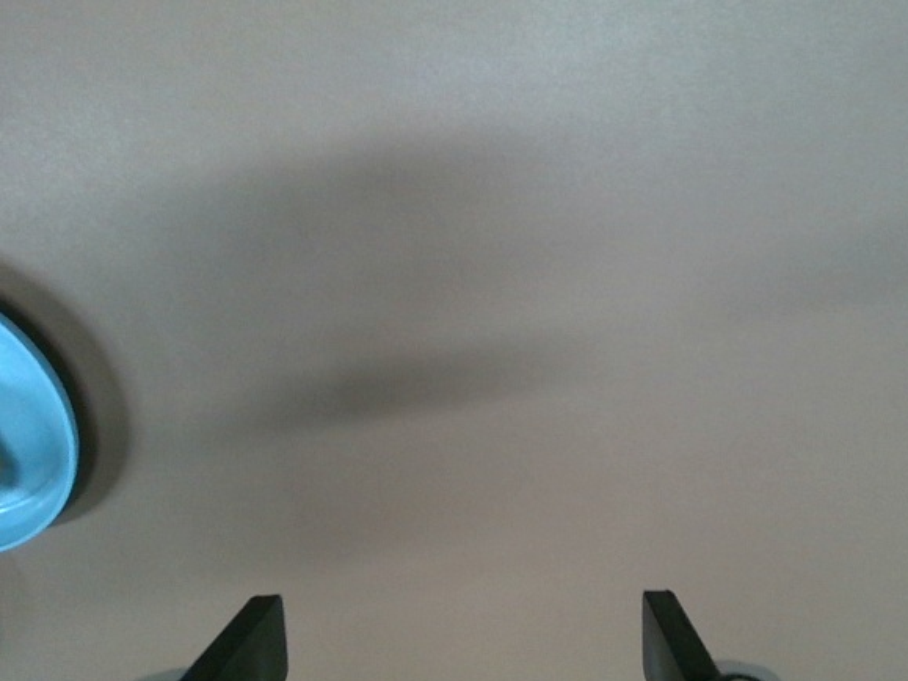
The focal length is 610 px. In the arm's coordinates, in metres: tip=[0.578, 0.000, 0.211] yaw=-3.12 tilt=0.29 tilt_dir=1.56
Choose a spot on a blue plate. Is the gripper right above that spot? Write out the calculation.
Blue plate: pixel (39, 443)
Going straight down, the gripper lands at: (485, 338)
Offset right in the picture: about -0.279 m
Offset up in the picture: about -0.061 m
Picture right, in the arm's axes = (cos(yaw), sin(yaw)) = (cos(-3.12), sin(-3.12)) = (-1.000, -0.022)
Picture up, in the arm's axes = (-sin(yaw), cos(yaw)) = (0.022, -1.000)
Move = offset right * picture right + offset up * picture up = -0.279 * (-1.000, -0.022) + (-0.061) * (0.022, -1.000) = (0.278, 0.067) m
Target = tip + move = (0.578, 0.000) + (0.278, 0.067) = (0.856, 0.067) m
Length of the move = sqrt(0.278^2 + 0.067^2) = 0.286 m
Lined up (within 0.02 m)? 0.286 >= 0.02, so no
